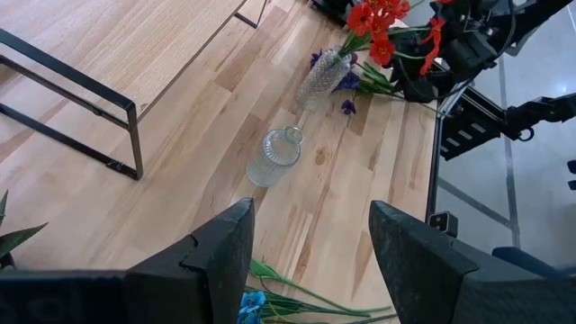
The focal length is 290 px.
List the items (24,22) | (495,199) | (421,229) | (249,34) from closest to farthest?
(421,229) < (24,22) < (249,34) < (495,199)

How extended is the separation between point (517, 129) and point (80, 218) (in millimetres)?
1022

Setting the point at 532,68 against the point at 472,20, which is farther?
the point at 532,68

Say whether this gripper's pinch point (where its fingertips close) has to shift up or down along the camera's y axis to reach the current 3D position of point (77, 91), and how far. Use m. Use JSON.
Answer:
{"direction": "up", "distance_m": 0.086}

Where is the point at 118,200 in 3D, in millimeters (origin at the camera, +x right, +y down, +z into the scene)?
(-226, 47, 381)

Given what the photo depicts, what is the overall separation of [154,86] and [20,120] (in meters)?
0.220

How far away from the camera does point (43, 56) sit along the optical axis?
0.238 metres

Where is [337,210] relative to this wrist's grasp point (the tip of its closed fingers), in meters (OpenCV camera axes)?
(0.074, 0.061, 0.400)

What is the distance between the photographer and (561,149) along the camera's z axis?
2.721m

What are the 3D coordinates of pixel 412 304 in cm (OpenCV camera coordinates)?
(3.2, 3.7, 7.6)

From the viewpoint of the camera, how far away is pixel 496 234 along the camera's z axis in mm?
1890

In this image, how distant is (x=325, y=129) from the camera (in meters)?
0.572

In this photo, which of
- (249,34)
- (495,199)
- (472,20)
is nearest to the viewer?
(472,20)

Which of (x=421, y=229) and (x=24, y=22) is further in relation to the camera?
(x=24, y=22)

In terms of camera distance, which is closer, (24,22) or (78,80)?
(78,80)

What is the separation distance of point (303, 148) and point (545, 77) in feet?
12.255

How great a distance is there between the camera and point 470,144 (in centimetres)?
87.5

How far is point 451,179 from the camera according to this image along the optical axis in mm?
1931

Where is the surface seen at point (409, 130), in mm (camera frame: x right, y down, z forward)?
(278, -80, 674)

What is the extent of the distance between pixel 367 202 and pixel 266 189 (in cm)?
19.7

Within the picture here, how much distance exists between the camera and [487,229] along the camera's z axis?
1.871 m

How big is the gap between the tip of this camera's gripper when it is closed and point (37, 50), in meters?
0.277

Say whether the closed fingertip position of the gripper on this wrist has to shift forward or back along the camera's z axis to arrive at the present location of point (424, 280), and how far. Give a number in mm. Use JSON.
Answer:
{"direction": "back", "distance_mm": 39}

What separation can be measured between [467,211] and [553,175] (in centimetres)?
128.5

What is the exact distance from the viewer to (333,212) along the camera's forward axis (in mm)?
504

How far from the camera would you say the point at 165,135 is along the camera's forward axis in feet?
1.446

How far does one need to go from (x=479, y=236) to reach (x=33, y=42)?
218.3cm
